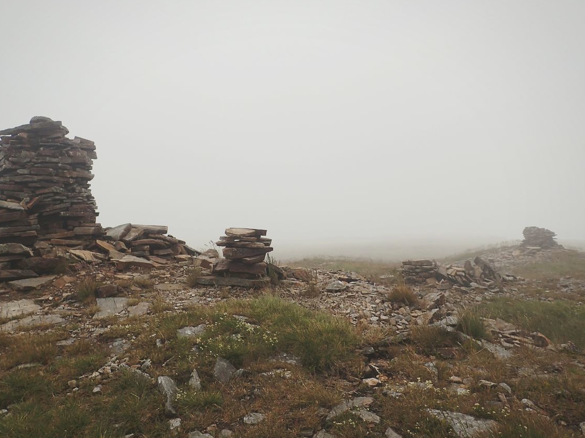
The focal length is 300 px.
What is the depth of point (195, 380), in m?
5.066
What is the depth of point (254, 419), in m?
4.371
